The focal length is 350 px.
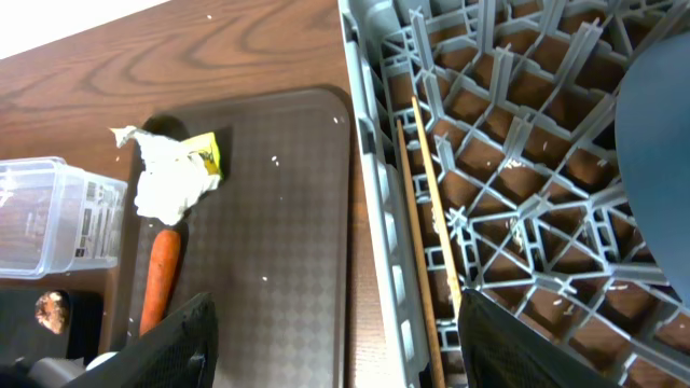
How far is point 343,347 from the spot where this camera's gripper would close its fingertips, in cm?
25.9

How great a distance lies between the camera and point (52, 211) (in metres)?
0.365

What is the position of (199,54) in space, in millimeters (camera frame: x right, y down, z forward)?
(-190, -185, 467)

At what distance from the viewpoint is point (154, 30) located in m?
0.507

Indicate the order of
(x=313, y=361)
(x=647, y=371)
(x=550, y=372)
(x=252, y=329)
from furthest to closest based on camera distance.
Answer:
(x=252, y=329) > (x=313, y=361) > (x=647, y=371) > (x=550, y=372)

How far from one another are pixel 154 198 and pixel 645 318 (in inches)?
19.41

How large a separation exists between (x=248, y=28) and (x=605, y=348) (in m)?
0.493

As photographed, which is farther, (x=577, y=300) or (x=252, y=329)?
(x=252, y=329)

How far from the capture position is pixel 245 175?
0.404m

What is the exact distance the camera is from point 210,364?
0.098 meters

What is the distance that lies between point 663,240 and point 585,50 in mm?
154

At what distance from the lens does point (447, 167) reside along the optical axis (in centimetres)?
30.9

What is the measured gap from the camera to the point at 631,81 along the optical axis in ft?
0.604

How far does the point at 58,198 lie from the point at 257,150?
0.705 ft

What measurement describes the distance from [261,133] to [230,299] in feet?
0.622

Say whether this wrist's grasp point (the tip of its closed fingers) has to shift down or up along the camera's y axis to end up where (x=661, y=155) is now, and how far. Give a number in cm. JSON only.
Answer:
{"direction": "up", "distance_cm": 5.2}

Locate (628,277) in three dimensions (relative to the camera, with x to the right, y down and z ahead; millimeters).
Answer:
(207, 62, 251)

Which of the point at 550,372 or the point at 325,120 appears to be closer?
the point at 550,372

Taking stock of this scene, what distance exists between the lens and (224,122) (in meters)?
0.427

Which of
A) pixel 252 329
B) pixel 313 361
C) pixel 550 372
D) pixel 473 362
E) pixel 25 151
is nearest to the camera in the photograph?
pixel 550 372

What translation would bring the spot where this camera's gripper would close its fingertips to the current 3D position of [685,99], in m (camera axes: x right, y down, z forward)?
(0.159, -0.078, 0.066)

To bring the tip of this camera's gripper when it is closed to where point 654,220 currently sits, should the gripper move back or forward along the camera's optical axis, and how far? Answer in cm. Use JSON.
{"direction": "forward", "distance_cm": 6.3}

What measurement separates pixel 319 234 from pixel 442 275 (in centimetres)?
12.7

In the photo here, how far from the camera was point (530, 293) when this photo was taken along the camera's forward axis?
0.273m

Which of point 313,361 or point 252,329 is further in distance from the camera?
point 252,329

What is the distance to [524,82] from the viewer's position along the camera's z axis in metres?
0.310

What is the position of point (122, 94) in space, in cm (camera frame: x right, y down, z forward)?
(-32.0, -14.3, 50.7)
